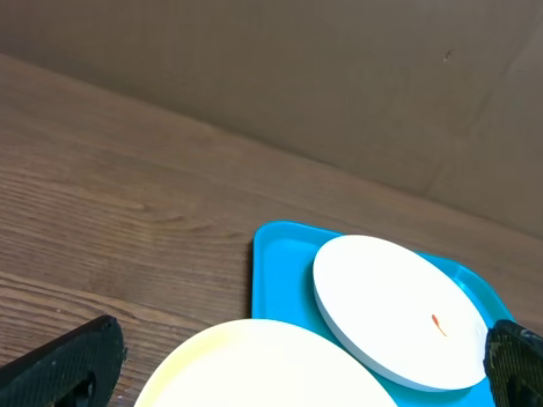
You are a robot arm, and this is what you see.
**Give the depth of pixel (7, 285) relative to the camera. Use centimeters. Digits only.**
26.9

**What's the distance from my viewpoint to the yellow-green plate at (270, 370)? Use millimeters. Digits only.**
254

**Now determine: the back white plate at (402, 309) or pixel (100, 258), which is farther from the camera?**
back white plate at (402, 309)

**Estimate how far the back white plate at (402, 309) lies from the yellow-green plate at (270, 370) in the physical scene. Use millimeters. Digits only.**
178

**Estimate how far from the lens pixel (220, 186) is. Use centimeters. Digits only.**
45.9

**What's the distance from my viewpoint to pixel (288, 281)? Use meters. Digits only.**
0.357

